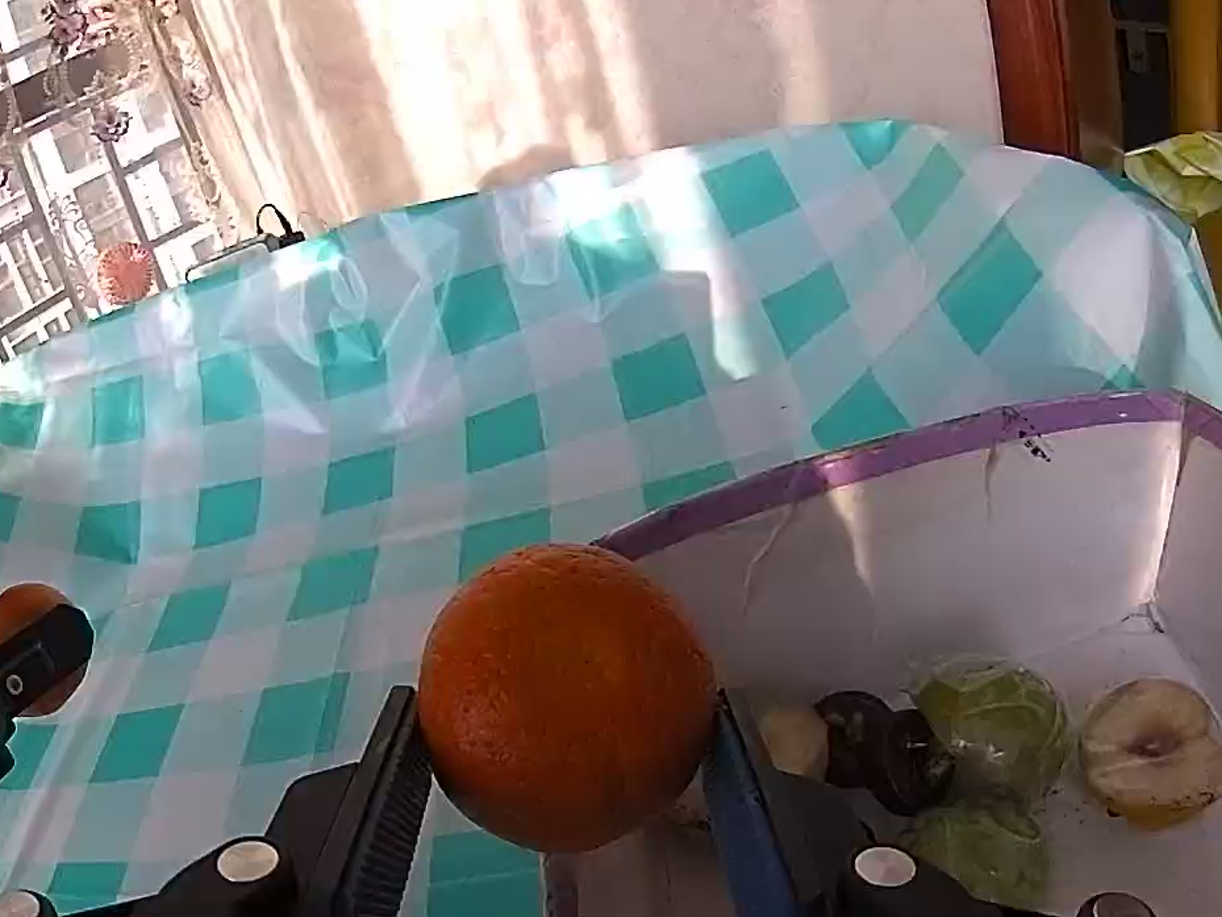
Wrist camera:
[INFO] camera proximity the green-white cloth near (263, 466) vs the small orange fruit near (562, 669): the small orange fruit
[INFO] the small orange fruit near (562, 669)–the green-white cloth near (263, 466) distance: 0.56 m
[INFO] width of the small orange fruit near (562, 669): 0.04 m
